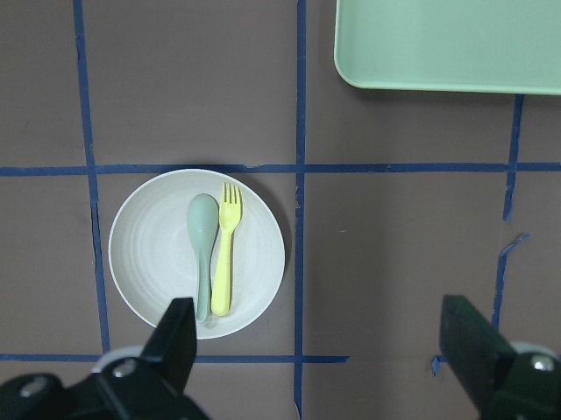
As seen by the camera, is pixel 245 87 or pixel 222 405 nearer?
pixel 245 87

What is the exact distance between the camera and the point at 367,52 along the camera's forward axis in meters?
0.44

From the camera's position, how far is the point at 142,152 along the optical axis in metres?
0.47

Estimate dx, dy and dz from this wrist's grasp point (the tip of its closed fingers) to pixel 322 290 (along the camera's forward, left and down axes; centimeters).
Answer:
(33.3, -3.0, 6.0)

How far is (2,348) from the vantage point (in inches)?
20.07

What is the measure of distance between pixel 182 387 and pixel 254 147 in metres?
0.36

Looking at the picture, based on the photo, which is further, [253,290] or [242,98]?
[253,290]

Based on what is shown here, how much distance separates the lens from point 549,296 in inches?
19.28

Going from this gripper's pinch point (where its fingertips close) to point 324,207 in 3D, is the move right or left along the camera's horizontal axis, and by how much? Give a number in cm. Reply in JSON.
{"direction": "right", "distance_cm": 3.1}

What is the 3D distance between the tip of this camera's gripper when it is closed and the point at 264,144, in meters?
0.32

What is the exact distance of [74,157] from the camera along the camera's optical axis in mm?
466

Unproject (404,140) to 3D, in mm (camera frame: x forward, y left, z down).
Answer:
(458, -130, -76)

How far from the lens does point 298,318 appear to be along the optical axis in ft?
1.64

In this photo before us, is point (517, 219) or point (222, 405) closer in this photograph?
point (517, 219)

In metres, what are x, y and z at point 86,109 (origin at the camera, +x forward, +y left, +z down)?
(0.456, 0.224, -0.110)

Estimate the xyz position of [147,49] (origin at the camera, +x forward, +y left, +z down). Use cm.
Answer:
(44.3, 15.1, -17.3)

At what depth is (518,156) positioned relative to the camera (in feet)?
1.51

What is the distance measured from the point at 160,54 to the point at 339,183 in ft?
0.79

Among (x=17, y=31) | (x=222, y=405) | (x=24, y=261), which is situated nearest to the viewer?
(x=17, y=31)

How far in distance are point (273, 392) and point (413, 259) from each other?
0.791ft

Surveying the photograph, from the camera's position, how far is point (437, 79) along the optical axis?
443 millimetres

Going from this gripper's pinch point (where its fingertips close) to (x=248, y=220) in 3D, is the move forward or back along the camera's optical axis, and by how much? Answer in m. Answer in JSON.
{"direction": "forward", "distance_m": 0.316}

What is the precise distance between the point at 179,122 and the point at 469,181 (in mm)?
334

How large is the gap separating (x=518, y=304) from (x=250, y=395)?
348 millimetres

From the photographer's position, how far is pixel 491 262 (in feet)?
1.58

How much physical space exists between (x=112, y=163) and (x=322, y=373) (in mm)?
356

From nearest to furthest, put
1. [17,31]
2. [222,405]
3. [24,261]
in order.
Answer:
[17,31] < [24,261] < [222,405]
